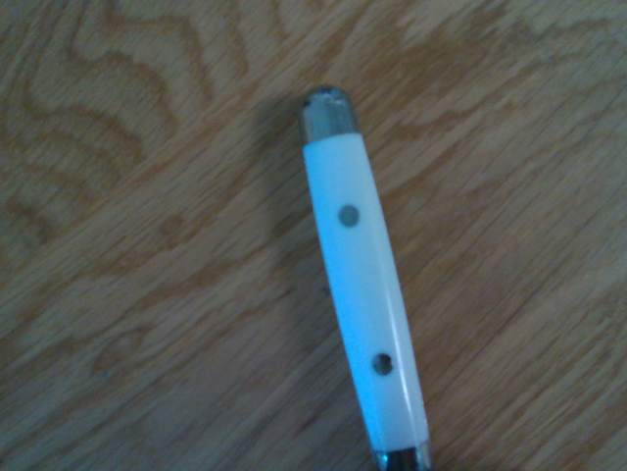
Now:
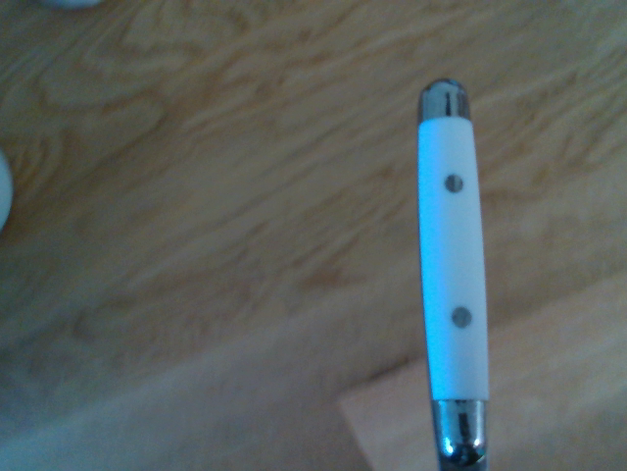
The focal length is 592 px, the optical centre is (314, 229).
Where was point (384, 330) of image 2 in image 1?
out of view
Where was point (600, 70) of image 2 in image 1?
out of view
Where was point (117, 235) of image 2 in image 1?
out of view
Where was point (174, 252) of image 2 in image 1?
out of view
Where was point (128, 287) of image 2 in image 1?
out of view
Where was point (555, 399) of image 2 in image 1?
out of view
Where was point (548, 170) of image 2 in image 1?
out of view
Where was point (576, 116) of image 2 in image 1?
out of view
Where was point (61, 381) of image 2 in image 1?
out of view
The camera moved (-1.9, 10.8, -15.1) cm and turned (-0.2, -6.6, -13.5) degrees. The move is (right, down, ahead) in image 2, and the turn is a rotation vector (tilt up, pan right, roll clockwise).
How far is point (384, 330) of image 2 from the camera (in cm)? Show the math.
In image 1: out of view, so can't triangulate
Estimated depth ≈ 29.8 cm
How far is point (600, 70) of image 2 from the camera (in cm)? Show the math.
In image 1: out of view, so can't triangulate
Estimated depth ≈ 29.6 cm
